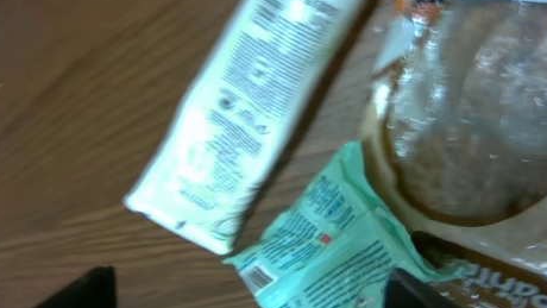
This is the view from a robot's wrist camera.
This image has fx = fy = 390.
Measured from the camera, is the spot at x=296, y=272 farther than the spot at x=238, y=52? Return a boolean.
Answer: true
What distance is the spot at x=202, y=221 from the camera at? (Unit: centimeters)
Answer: 24.2 cm
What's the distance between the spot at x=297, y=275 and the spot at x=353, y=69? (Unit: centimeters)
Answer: 11.8 cm
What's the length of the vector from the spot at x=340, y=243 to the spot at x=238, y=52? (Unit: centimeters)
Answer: 11.1 cm
